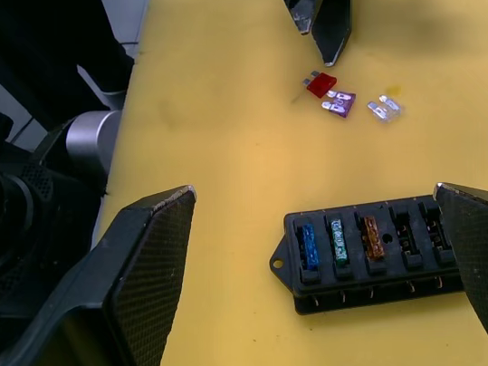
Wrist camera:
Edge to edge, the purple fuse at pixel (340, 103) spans 0.02 m.
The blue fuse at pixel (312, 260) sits 0.16 m from the camera.
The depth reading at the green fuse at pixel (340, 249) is 0.16 m.
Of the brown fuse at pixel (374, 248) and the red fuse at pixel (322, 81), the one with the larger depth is the red fuse.
